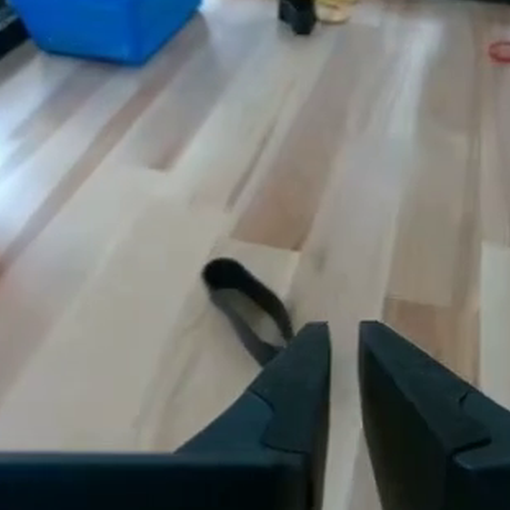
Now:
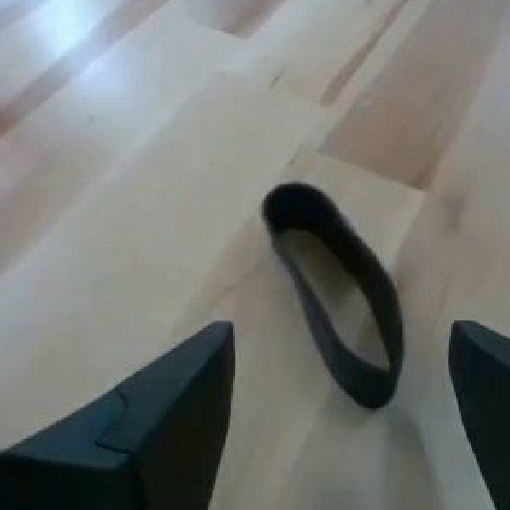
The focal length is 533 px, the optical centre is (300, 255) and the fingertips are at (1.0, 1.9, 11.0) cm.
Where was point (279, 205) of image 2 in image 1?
[213, 273]
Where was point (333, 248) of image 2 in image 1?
[250, 294]
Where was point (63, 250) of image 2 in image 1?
[73, 330]
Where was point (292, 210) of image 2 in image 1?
[221, 276]
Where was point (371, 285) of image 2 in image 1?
[275, 311]
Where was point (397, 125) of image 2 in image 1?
[277, 214]
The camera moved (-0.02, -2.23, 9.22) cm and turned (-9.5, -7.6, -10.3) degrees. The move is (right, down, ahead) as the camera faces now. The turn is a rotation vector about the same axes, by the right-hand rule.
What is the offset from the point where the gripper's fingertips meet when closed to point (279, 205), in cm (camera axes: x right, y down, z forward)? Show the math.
In image 1: (213, 273)
Lens distortion: small
Without the rotation = (213, 273) rotated by (9.5, 7.6, 10.3) degrees = (290, 175)
Shift in y = 175 - 205 = -30 px
Pixels from centre = 175 - 255 = -80 px
Depth = (focal length * move down - pixels from centre * move ahead) / shift = (533 * (-2.23) - (-80) * 9.22) / (-30) = (-1188.59 - (-737.6)) / (-30) = -450.99 / (-30) = 15.0 cm
Right of the camera = (x - centre x) * depth / focal length = (279 - 300) * 15.0 / 533 = -0.6 cm
Down from the camera = (y - centre y) * depth / focal length = (205 - 255) * 15.0 / 533 = -1.4 cm
Offset = (right, down, depth) - fingertips = (-0.6, -1.4, 15.0) - (1.0, 1.9, 11.0) = (-1.6, -3.3, 4.0) cm
If I closed now, would that point be between the fingertips? no
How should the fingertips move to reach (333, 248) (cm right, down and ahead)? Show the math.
In image 1: (250, 294)
Lens distortion: small
Without the rotation = (250, 294) rotated by (9.5, 7.6, 10.3) degrees = (322, 203)
Shift in y = 203 - 248 = -45 px
Pixels from centre = 203 - 255 = -52 px
Depth = (focal length * move down - pixels from centre * move ahead) / shift = (533 * (-2.23) - (-52) * 9.22) / (-45) = (-1188.59 - (-479.44)) / (-45) = -709.15 / (-45) = 15.8 cm
Right of the camera = (x - centre x) * depth / focal length = (333 - 300) * 15.8 / 533 = 1.0 cm
Down from the camera = (y - centre y) * depth / focal length = (248 - 255) * 15.8 / 533 = -0.2 cm
Offset = (right, down, depth) - fingertips = (1.0, -0.2, 15.8) - (1.0, 1.9, 11.0) = (0.0, -2.1, 4.8) cm
If I closed now, would that point be between the fingertips? no
